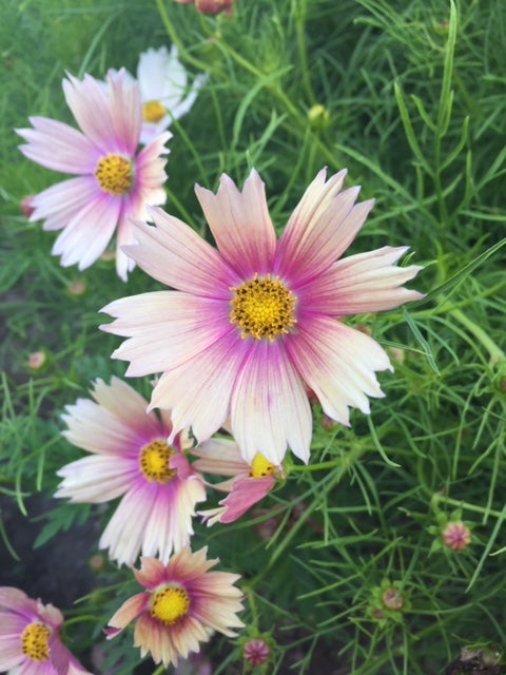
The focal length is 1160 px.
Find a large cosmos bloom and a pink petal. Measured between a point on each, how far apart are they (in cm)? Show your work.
Large cosmos bloom: pixel (260, 315), depth ≈ 28.1 cm
Pink petal: pixel (166, 329), depth ≈ 26.7 cm
Difference across the image ≈ 2.2 cm
Depth difference = 28.1 − 26.7 = 1.4 cm
Straight-line distance = √(difference across the image² + depth difference²) = √(2.2² + 1.4²) = 2.6 cm
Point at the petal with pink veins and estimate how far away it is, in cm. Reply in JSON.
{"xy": [270, 405], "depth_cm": 26.4}
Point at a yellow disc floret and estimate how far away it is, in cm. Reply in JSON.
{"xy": [263, 308], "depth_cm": 28.0}
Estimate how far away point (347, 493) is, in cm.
36.8
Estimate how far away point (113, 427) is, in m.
0.33
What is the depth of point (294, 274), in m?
0.27
